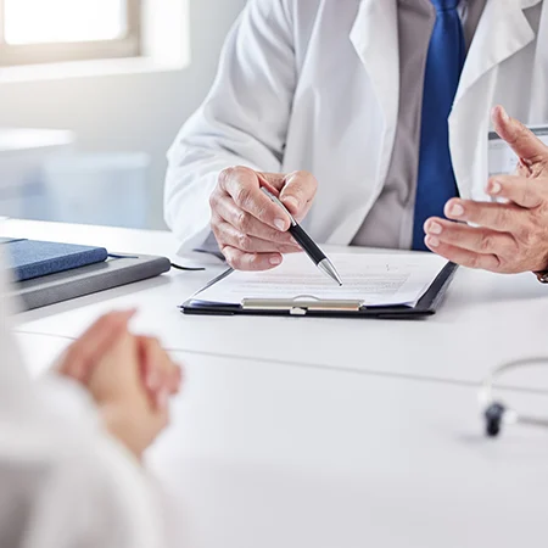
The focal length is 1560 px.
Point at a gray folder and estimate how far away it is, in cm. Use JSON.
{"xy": [88, 280], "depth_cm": 147.1}
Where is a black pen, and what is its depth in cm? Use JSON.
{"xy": [307, 242], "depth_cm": 145.7}
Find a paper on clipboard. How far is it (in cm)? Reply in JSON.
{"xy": [352, 270], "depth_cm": 150.1}
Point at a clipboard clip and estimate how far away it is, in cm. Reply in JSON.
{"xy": [300, 306], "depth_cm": 136.8}
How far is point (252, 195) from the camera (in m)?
1.512
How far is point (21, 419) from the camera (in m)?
0.867
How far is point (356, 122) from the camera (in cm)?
194.1
